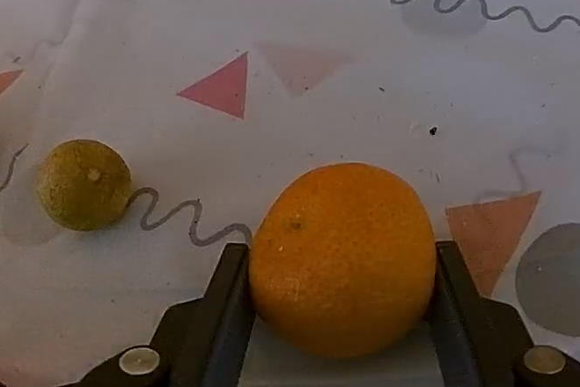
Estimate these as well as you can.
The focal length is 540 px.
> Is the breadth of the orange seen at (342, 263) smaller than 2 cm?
No
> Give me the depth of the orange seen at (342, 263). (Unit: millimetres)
Maybe 95 mm.
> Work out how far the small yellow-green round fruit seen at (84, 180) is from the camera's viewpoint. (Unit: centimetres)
The small yellow-green round fruit seen at (84, 180) sits about 13 cm away.
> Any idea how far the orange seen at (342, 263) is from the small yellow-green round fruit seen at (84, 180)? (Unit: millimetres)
They're about 76 mm apart.
